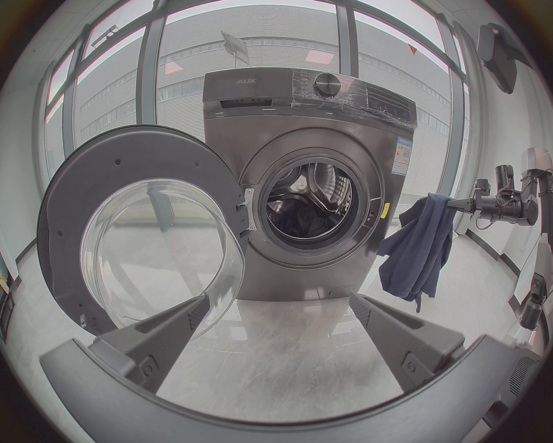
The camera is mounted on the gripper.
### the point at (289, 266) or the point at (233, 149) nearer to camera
the point at (233, 149)

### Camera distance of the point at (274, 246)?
49.1 cm

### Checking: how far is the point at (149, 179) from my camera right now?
18.0 cm

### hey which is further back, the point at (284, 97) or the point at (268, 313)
the point at (268, 313)

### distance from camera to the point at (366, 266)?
54.6 cm

